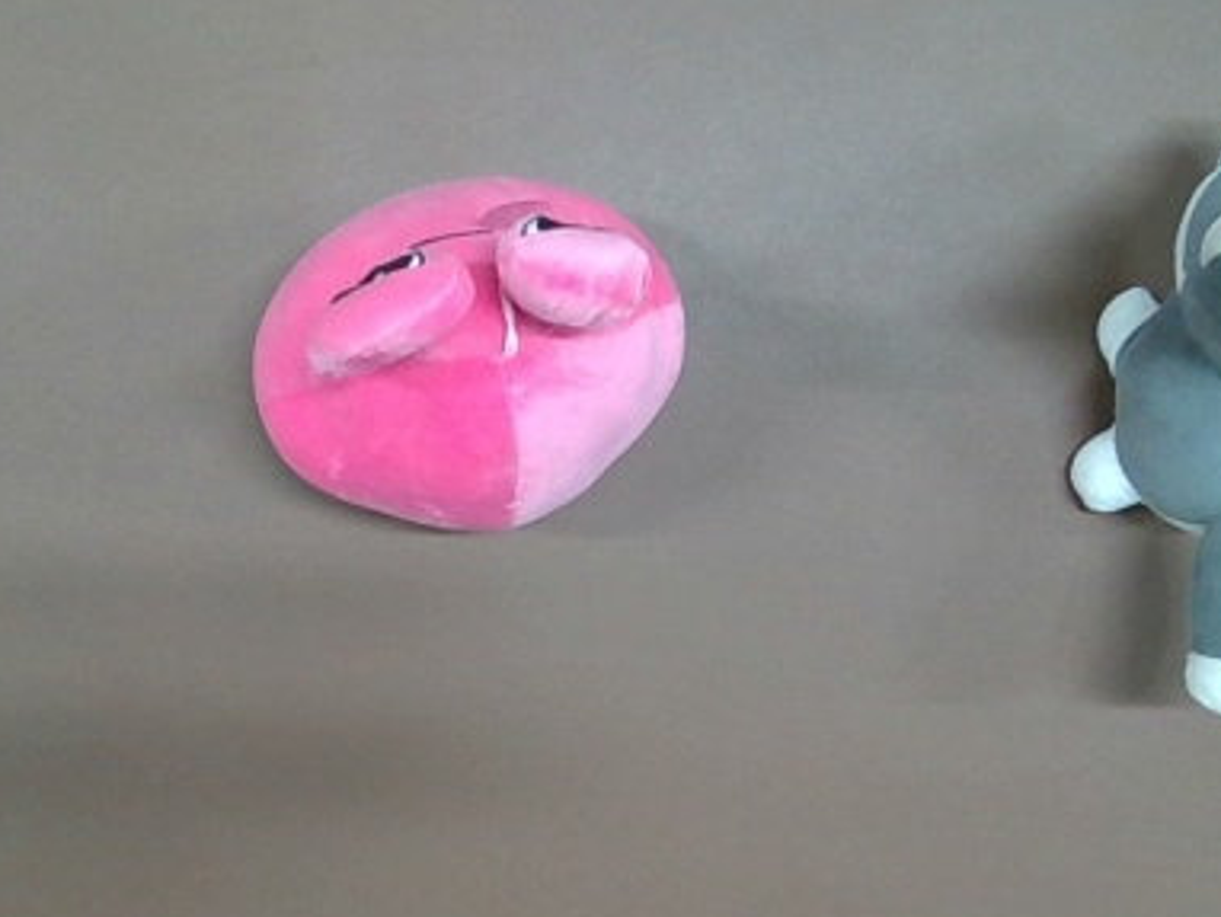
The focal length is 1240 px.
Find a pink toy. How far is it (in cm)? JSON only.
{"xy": [465, 356], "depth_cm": 46.5}
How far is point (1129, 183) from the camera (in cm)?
61.5
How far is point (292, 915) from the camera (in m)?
0.669
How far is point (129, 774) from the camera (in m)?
0.652
